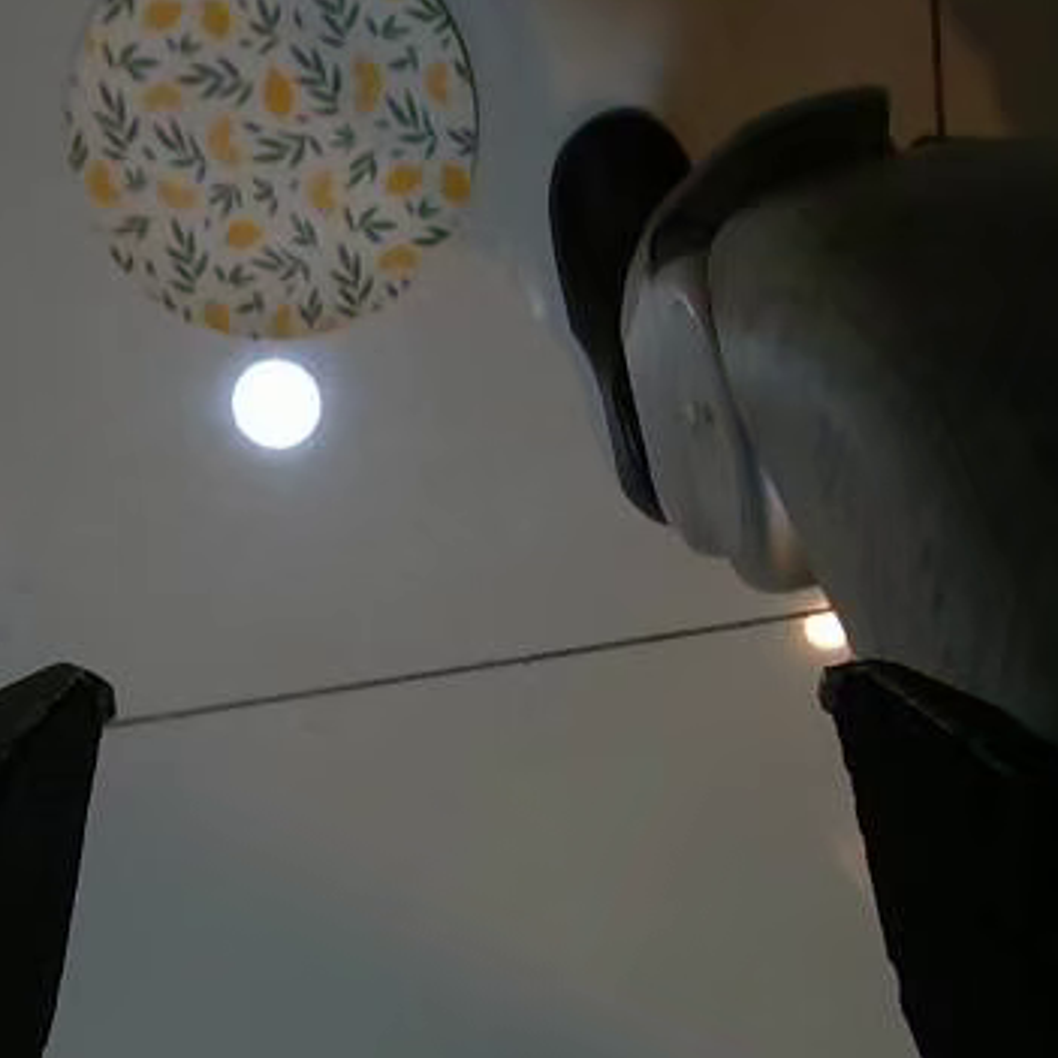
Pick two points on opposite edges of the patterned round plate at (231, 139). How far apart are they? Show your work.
Real size: about 19.7 cm
Edge pixels: (89, 203), (463, 36)
Apparent size = sqrt((463 - 89)^2 + (203 - 36)^2) = 410 px
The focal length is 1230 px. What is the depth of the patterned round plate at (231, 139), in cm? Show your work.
Distance = focal length * real size / apparent size = 1230 * 19.7 / 410 = 59.1 cm
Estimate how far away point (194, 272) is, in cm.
61.2
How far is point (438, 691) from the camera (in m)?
0.679
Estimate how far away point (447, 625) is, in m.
0.667
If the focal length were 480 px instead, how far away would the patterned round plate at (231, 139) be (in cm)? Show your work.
Distance = focal length * real size / apparent size = 480 * 19.7 / 410 = 23.1 cm
